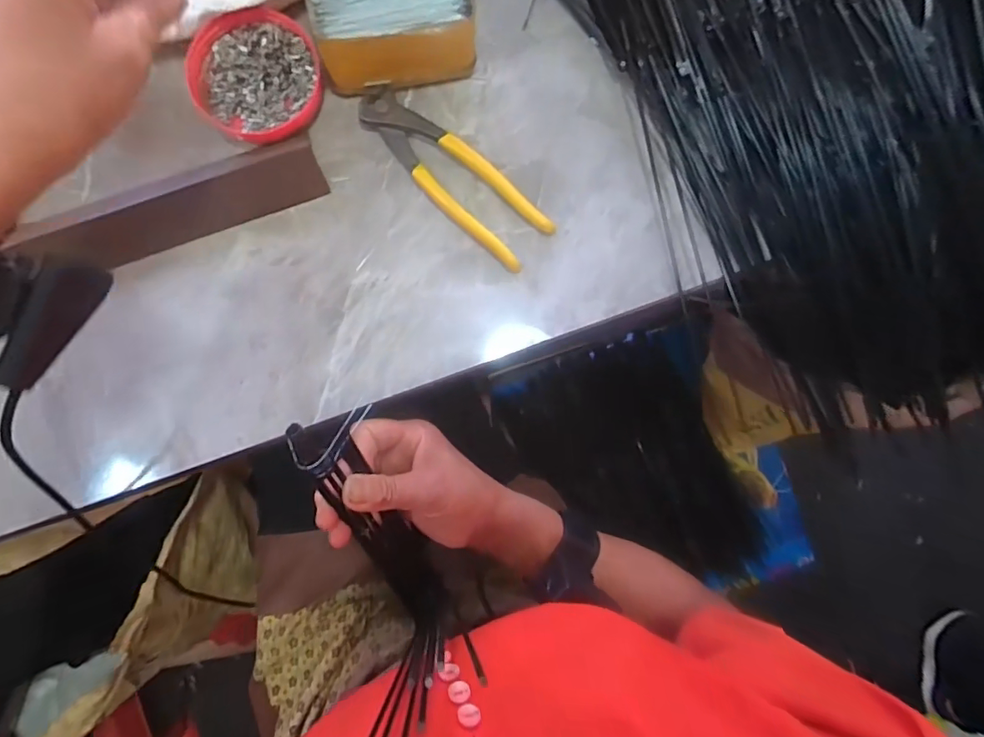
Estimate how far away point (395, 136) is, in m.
0.386
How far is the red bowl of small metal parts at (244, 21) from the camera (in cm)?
38.6
